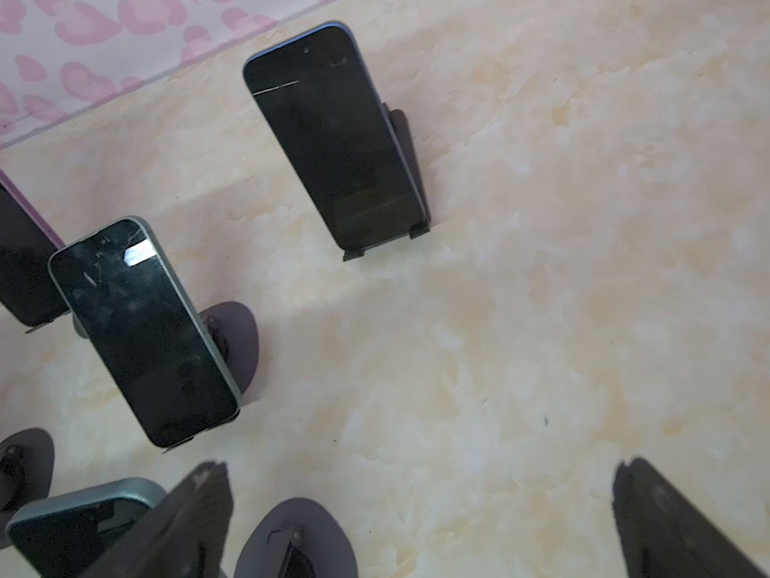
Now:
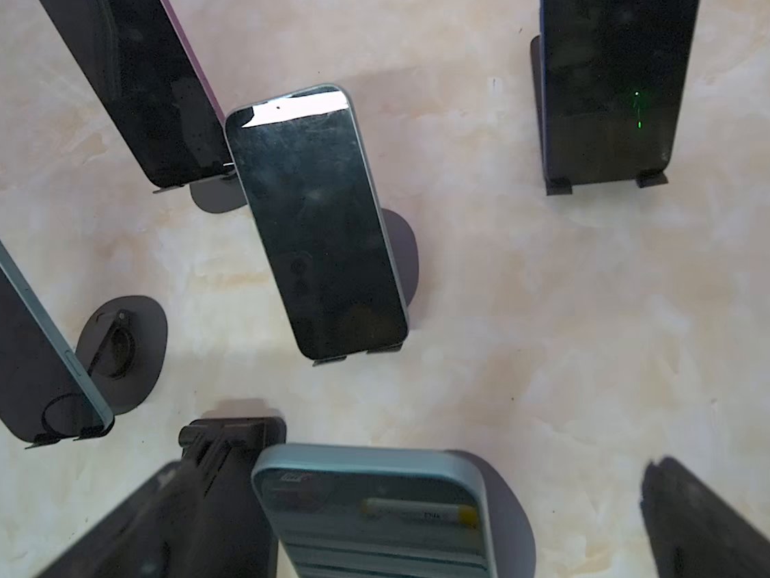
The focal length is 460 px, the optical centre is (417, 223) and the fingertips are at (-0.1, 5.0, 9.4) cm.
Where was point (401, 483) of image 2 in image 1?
[105, 511]
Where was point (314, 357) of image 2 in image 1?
[165, 445]
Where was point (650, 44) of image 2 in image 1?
[356, 138]
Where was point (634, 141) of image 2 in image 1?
[393, 206]
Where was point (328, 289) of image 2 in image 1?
[160, 383]
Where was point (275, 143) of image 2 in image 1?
[91, 274]
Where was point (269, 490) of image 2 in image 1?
[30, 549]
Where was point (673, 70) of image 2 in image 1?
[391, 150]
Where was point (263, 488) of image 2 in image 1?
[19, 546]
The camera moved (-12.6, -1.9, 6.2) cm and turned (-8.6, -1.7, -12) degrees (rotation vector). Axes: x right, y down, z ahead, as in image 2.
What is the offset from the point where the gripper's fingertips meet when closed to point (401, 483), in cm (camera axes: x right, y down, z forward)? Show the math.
Same point in image 1: (105, 511)
Lens distortion: small
Without the rotation = (105, 511) rotated by (8.6, 1.7, 12) degrees = (103, 357)
Shift in x = 103 - 401 = -298 px
Pixels from centre = 103 - 417 = -314 px
Depth = (focal length * move right - pixels from centre * move ahead) / shift = (460 * (-12.6) - (-314) * 6.2) / (-298) = (-5796 - (-1946.8)) / (-298) = -3849.2 / (-298) = 12.9 cm
Right of the camera ≈ -0.5 cm
Down from the camera ≈ 6.8 cm
From the fingertips = (right, down, depth) - fingertips = (-0.5, 6.8, 12.9) - (-0.1, 5.0, 9.4) = (-0.4, 1.8, 3.5) cm
Would closing now pinch that exact spot? no
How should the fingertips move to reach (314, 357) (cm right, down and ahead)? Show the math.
Same point in image 1: (165, 445)
Lens distortion: small
Without the rotation = (165, 445) rotated by (8.6, 1.7, 12) degrees = (163, 312)
Shift in x = 163 - 314 = -151 px
Pixels from centre = 163 - 417 = -254 px
Depth = (focal length * move right - pixels from centre * move ahead) / shift = (460 * (-12.6) - (-254) * 6.2) / (-151) = (-5796 - (-1574.8)) / (-151) = -4221.2 / (-151) = 28.0 cm
Right of the camera ≈ -6.3 cm
Down from the camera ≈ 7.6 cm
From the fingertips = (right, down, depth) - fingertips = (-6.3, 7.6, 28.0) - (-0.1, 5.0, 9.4) = (-6.2, 2.6, 18.6) cm
Would closing now pinch that exact spot? no
